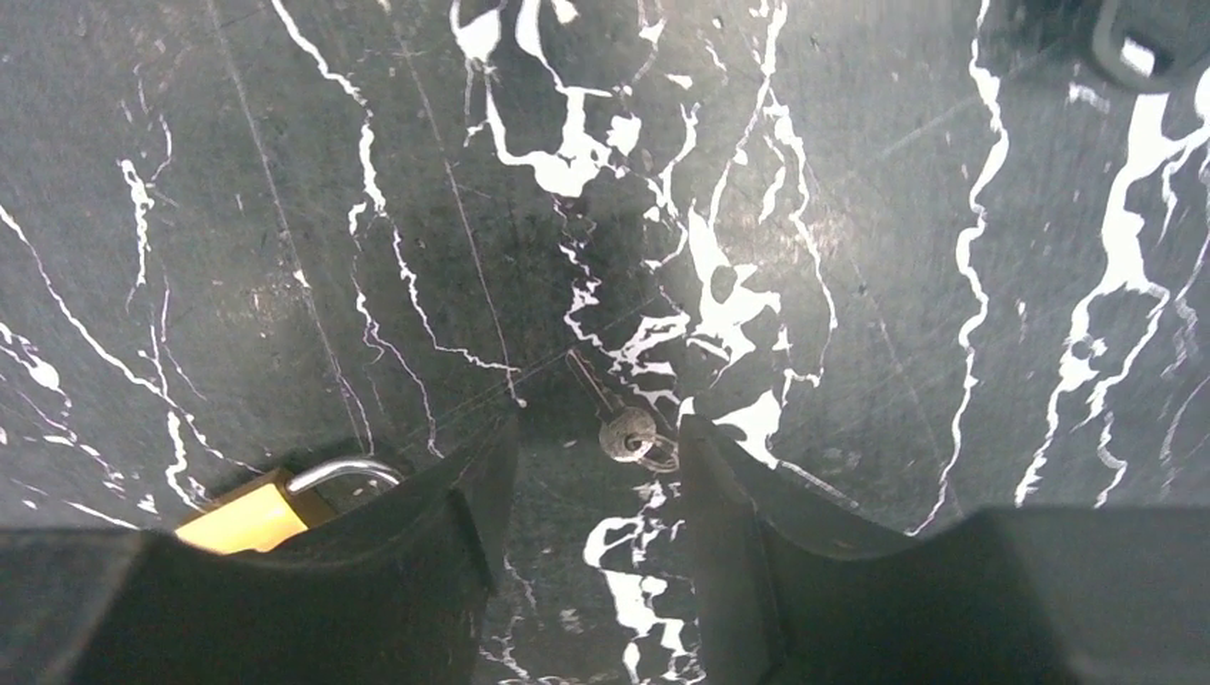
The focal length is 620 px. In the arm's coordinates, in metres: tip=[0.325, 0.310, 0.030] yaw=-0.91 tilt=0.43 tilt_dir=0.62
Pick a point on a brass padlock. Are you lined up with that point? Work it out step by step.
Brass padlock: pixel (270, 510)
Spot straight below the gripper: (574, 400)
Gap right in the picture ≈ -0.077 m
Gap up in the picture ≈ -0.022 m
Picture right, in the arm's axes = (cos(yaw), sin(yaw)) = (cos(-0.91), sin(-0.91)) = (0.614, -0.790)
Picture up, in the arm's axes = (-sin(yaw), cos(yaw)) = (0.790, 0.614)
Move = gap right × picture right + gap up × picture up = -0.077 × (0.614, -0.790) + (-0.022) × (0.790, 0.614) = (-0.065, 0.047) m
Goal = tip + move = (0.325, 0.310) + (-0.065, 0.047) = (0.260, 0.357) m
Length of the move = √((-0.065)² + 0.047²) = 0.080 m
Lined up (within 0.02 m)? 0.080 ≥ 0.02, so no
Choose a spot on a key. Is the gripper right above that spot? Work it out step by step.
Key: pixel (628, 435)
Spot straight below the gripper: (574, 400)
Gap right in the picture ≈ 0.014 m
Gap up in the picture ≈ -0.012 m
Picture right, in the arm's axes = (cos(yaw), sin(yaw)) = (cos(-0.91), sin(-0.91)) = (0.614, -0.790)
Picture up, in the arm's axes = (-sin(yaw), cos(yaw)) = (0.790, 0.614)
Move = gap right × picture right + gap up × picture up = 0.014 × (0.614, -0.790) + (-0.012) × (0.790, 0.614) = (-0.001, -0.018) m
Goal = tip + move = (0.325, 0.310) + (-0.001, -0.018) = (0.324, 0.292) m
Length of the move = √((-0.001)² + (-0.018)²) = 0.018 m
Lined up (within 0.02 m)? 0.018 < 0.02, so yes
